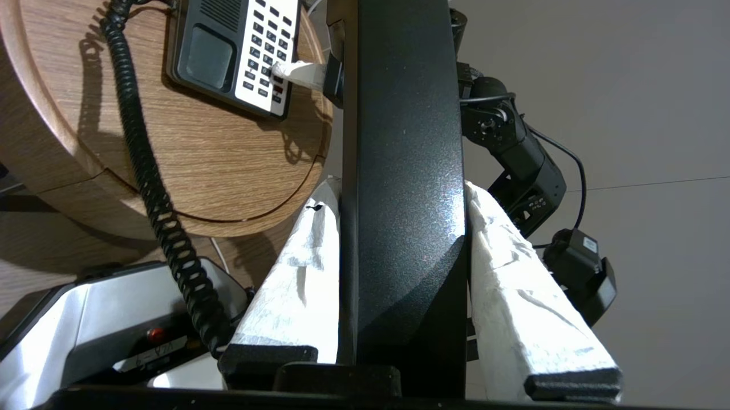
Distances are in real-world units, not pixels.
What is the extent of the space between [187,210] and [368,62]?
35.8cm

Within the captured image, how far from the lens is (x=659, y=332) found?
76.9 centimetres

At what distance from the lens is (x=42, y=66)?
0.307 metres

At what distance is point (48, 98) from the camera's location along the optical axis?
0.307m

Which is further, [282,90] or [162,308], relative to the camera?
[162,308]

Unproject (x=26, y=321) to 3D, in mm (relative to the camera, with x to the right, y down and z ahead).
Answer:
(-511, 169, 548)

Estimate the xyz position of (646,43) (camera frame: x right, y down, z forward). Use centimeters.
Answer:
(57.1, -33.9, 74.5)

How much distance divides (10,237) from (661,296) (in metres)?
1.327

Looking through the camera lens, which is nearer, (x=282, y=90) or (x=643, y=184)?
(x=282, y=90)

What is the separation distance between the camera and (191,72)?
1.294 feet

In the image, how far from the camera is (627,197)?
784mm

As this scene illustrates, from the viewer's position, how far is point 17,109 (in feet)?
1.009

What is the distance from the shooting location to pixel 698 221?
0.723m

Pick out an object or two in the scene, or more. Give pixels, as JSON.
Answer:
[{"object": "phone handset", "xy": [401, 142]}]

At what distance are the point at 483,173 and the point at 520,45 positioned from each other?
316mm

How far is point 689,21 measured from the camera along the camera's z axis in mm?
706

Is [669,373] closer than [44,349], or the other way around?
[44,349]

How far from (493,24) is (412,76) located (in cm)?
93.2
